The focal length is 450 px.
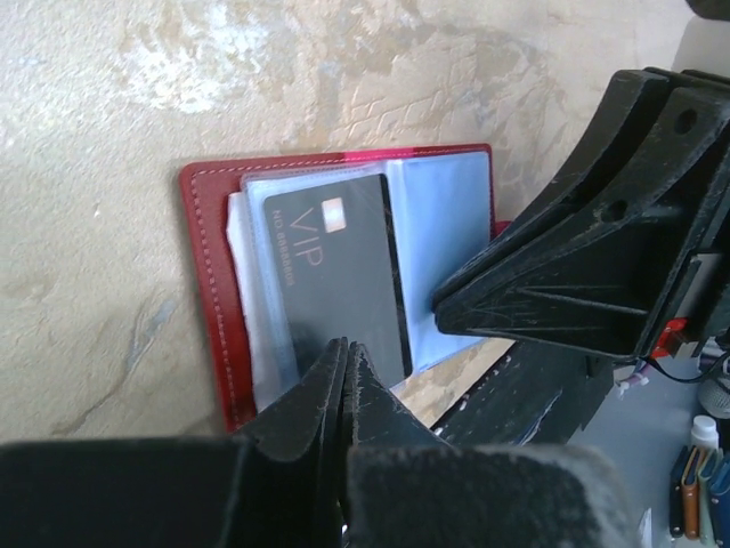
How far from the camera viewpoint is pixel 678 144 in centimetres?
13.7

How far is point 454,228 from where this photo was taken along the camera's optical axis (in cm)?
20.1

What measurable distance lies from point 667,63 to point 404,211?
14.81 inches

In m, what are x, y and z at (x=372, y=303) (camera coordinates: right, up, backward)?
(0.000, -0.010, -0.173)

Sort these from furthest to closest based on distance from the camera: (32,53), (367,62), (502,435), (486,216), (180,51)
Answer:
(502,435), (486,216), (367,62), (180,51), (32,53)

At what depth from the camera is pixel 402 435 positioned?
0.076 meters

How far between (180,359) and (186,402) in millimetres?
15

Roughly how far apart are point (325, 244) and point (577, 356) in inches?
9.99

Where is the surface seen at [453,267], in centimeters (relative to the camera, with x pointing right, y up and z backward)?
(3.7, 0.5, -20.5)

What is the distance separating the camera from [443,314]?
0.184 meters

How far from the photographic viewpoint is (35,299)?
0.110 metres

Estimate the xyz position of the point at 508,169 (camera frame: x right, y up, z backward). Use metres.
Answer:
(0.075, 0.060, -0.246)

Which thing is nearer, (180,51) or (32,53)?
(32,53)

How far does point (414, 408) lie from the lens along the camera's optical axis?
0.718ft

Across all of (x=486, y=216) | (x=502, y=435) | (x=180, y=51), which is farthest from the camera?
(x=502, y=435)

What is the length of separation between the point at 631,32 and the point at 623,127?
238mm

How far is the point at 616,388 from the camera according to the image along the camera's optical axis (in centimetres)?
39.9

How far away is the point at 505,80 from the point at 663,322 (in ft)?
0.472

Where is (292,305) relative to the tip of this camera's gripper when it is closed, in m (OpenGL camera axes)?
(-0.019, 0.015, -0.002)

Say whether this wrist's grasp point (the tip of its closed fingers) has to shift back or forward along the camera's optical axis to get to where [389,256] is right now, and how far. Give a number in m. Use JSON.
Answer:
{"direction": "forward", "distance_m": 0.028}

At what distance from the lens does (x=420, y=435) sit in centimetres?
7.7

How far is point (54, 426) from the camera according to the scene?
0.117m

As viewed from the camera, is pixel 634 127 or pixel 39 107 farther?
pixel 634 127

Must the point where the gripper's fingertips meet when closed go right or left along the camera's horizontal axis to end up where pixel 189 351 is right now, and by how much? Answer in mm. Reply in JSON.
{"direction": "left", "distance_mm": 49}

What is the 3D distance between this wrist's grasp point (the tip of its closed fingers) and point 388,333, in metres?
0.036

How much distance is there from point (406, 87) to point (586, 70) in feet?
0.586
